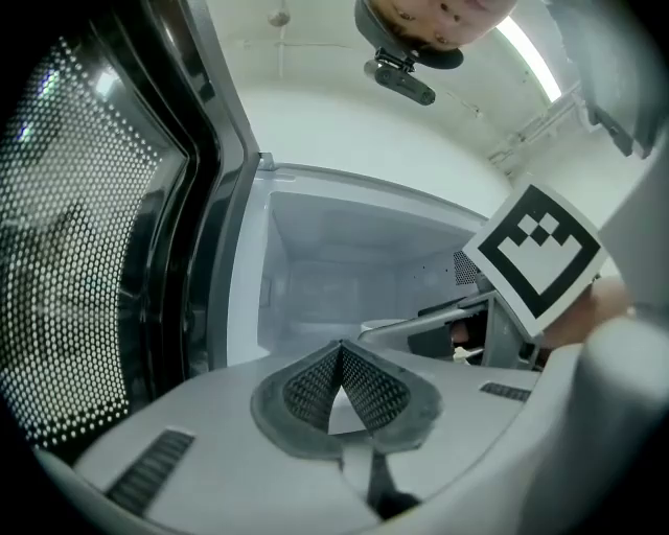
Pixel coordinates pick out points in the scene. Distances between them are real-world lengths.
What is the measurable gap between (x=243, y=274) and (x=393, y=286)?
37.6 cm

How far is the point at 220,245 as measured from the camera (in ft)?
0.259

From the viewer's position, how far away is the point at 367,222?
6.83 inches

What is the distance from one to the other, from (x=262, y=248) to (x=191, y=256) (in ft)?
0.211

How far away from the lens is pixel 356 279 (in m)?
0.397

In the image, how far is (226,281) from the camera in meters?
0.087

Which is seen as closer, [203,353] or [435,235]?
[203,353]

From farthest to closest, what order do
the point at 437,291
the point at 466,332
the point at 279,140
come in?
the point at 279,140 > the point at 437,291 > the point at 466,332

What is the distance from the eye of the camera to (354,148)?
34.80 inches

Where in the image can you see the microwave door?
[84,261]

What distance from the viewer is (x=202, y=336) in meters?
0.063

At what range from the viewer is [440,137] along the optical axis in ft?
3.983

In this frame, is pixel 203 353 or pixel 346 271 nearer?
pixel 203 353

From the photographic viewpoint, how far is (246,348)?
102 millimetres

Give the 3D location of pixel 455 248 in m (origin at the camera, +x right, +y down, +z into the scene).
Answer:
(0.197, -0.028, 0.223)

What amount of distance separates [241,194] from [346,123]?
51.92 inches

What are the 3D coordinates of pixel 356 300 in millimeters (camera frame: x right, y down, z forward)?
(54, 89, 390)

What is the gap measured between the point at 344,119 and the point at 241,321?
1437 millimetres
